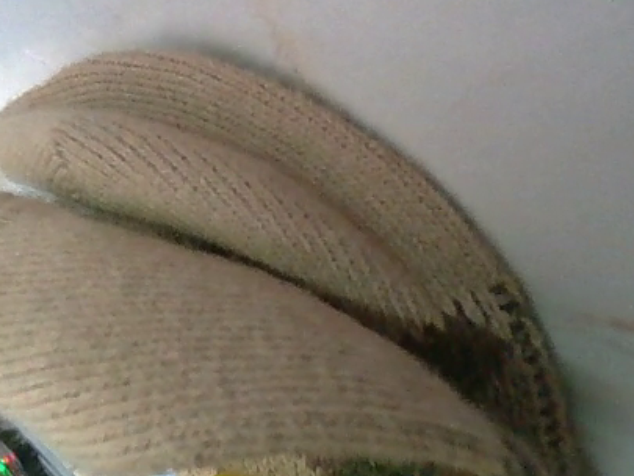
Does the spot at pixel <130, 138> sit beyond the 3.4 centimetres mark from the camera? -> Yes
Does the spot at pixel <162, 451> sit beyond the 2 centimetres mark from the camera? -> Yes
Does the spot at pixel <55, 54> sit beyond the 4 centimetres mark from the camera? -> Yes
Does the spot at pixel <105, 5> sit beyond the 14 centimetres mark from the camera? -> No
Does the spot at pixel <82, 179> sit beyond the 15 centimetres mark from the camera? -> No
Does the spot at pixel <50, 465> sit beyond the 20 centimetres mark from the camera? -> Yes
